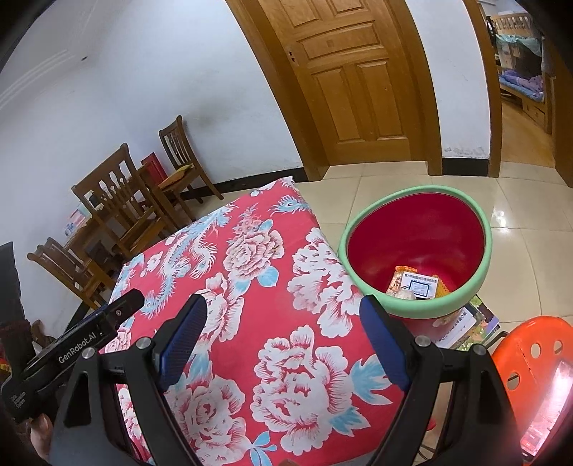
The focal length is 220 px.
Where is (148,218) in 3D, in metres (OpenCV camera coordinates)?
(-0.857, -0.122, 1.198)

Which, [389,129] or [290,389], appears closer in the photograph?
[290,389]

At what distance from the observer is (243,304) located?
0.955ft

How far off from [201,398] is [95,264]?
52.43 inches

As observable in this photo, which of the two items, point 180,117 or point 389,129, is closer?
point 389,129

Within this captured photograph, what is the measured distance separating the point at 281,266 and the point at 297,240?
53 millimetres

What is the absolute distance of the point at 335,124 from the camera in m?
1.434

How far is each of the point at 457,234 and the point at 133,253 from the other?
1455 mm

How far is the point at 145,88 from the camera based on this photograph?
1478 millimetres

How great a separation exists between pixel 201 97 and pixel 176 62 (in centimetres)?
43.6

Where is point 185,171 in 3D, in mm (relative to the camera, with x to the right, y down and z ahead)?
(-914, -605, 1817)

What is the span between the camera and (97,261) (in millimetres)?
1298

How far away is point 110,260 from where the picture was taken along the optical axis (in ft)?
4.144

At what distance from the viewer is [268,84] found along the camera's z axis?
1197mm

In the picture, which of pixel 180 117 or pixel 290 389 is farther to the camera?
pixel 180 117

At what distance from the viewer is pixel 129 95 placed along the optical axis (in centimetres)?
159.2

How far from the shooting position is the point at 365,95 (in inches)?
46.29
